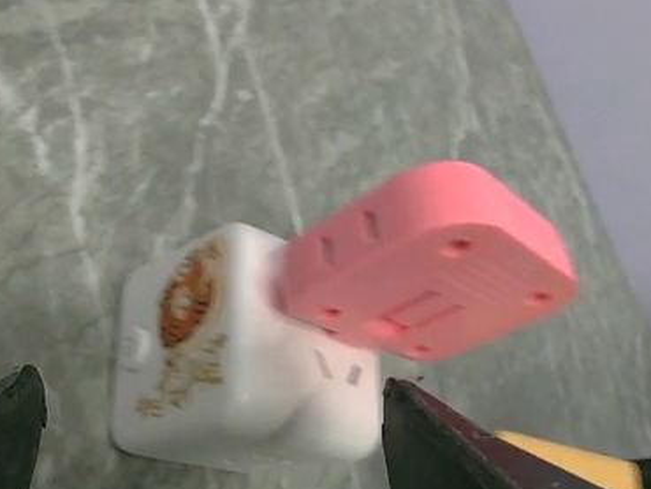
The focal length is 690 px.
Question: Along the viewing direction, how far away is the white cube socket adapter near (x=231, y=384)? Write numbers in words.
Answer: sixteen centimetres

Question: Which way should the end effector shift to line up with the pink plug near (x=435, y=264), left or right?
Answer: right

Question: am I lined up on the white cube socket adapter near (x=231, y=384) to within 2.7 centimetres
Write 1 for yes and 0 for no.
Answer: 1

